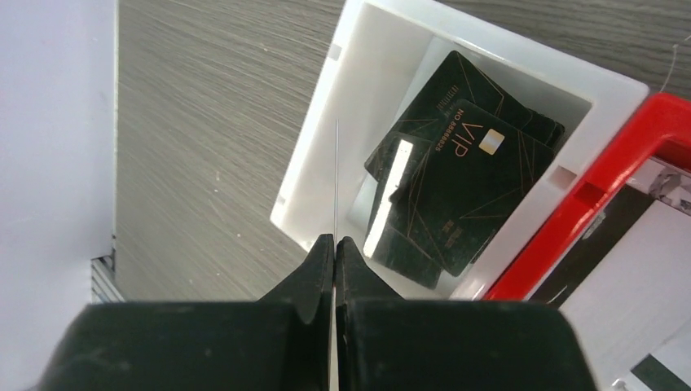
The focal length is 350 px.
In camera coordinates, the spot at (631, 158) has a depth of 0.108 metres.
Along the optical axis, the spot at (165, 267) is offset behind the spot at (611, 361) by 0.327 metres.
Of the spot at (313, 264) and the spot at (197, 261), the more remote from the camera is the spot at (197, 261).
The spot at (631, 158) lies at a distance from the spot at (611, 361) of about 0.115 metres.
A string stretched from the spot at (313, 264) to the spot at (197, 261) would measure 0.374 metres.
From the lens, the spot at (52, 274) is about 0.636 metres away.
